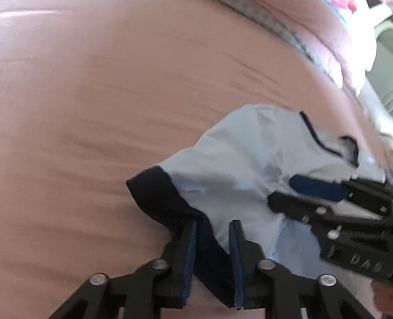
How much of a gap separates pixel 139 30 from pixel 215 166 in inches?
8.44

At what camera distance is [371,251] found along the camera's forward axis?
80mm

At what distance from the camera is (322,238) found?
10.8 cm

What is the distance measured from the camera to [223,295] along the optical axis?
0.11 meters

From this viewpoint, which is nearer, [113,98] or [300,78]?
[113,98]

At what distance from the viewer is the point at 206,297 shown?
114mm

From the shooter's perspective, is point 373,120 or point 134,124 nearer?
point 134,124

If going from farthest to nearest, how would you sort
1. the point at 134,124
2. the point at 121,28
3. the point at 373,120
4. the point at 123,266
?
the point at 373,120
the point at 121,28
the point at 134,124
the point at 123,266

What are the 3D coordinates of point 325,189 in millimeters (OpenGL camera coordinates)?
(103, -23, -137)

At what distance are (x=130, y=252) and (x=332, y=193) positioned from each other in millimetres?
152

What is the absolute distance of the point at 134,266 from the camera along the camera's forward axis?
10.7 cm

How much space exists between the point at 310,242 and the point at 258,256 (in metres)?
0.12

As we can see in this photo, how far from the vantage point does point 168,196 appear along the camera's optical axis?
125mm

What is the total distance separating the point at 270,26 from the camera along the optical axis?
1.484 ft

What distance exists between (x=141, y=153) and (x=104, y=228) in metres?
0.06

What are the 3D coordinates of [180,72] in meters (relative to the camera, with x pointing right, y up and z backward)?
(-0.019, 0.095, -0.207)

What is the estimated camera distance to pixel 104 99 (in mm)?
154

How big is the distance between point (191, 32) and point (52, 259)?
319mm

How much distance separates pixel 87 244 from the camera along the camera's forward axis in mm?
101

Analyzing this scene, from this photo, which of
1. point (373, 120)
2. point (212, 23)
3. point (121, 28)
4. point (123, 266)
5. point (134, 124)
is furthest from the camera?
point (373, 120)

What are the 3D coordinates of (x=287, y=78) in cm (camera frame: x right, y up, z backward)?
(16.3, 15.3, -32.7)

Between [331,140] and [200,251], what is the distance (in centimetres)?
28.5

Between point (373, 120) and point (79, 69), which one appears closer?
point (79, 69)
